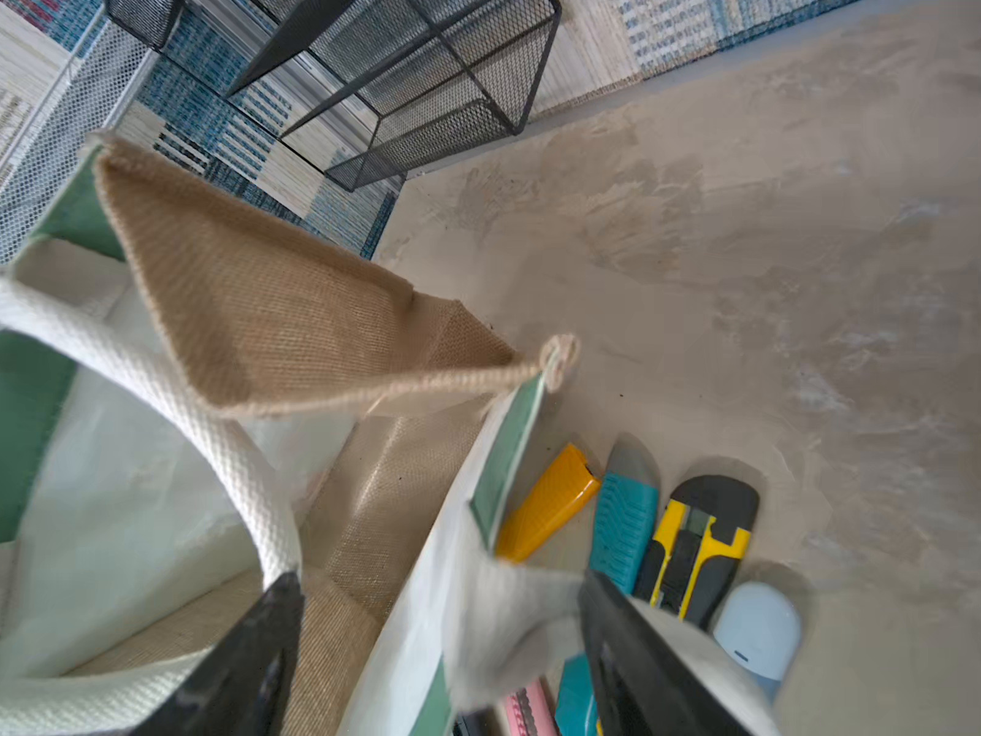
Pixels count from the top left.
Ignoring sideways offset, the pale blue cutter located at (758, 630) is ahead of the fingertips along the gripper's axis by two inches.
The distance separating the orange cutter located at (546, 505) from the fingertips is eight inches.
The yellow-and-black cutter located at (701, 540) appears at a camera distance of nine inches.
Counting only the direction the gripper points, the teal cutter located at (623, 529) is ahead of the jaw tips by five inches.
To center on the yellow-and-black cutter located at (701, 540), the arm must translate right.
